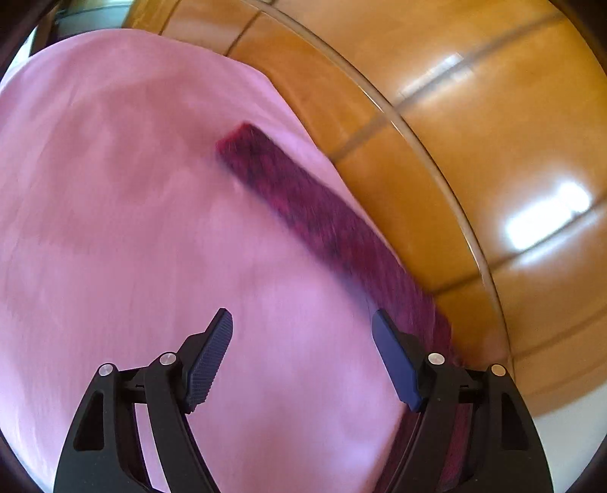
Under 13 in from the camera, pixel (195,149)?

yes

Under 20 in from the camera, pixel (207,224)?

yes

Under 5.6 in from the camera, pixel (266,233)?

no

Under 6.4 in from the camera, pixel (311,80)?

no

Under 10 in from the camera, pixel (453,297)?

no

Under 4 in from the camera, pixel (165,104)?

no

